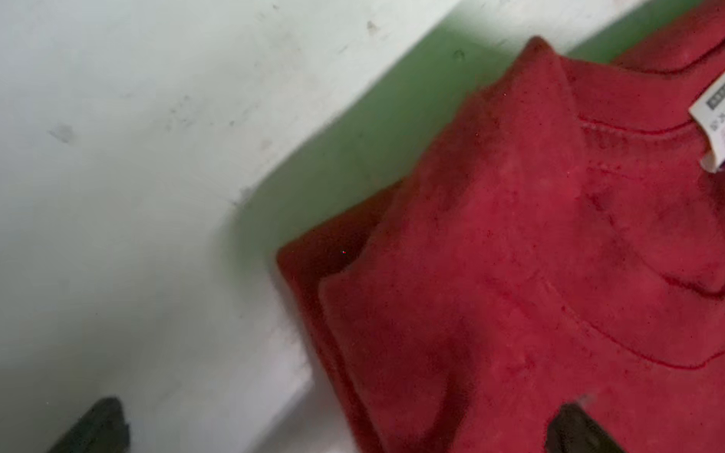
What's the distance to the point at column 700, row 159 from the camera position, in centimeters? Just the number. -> 13.6
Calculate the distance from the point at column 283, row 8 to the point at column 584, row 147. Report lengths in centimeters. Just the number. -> 7.2
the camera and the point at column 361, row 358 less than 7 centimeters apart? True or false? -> False
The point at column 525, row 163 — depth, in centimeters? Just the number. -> 10.6
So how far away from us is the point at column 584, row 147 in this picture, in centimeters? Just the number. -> 11.5
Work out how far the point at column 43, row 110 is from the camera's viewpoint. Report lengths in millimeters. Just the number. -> 87
